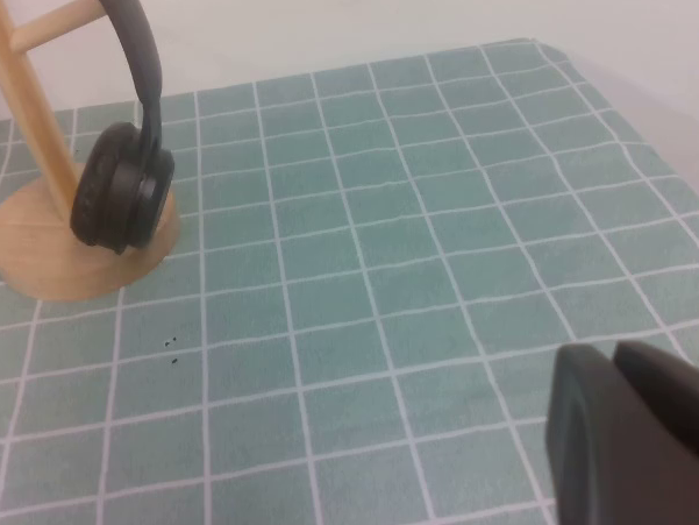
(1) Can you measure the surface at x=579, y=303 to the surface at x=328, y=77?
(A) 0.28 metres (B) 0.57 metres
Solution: A
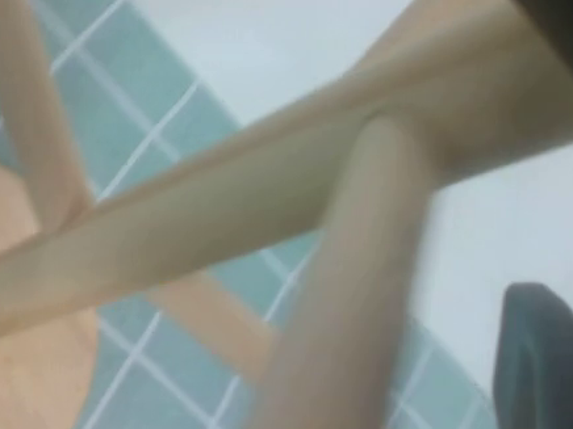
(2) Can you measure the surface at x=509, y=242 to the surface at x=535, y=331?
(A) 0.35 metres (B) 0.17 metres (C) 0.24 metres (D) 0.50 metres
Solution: C
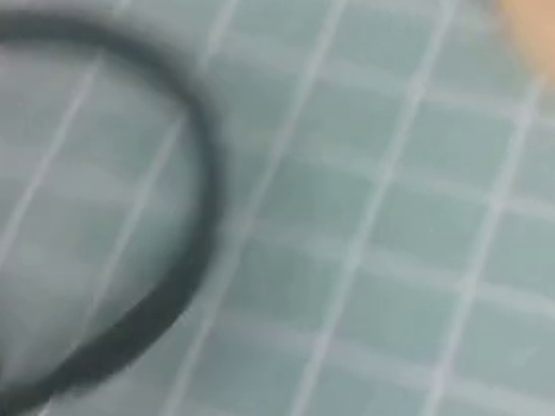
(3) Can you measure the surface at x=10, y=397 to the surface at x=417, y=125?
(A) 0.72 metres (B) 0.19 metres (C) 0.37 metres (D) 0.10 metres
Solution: B
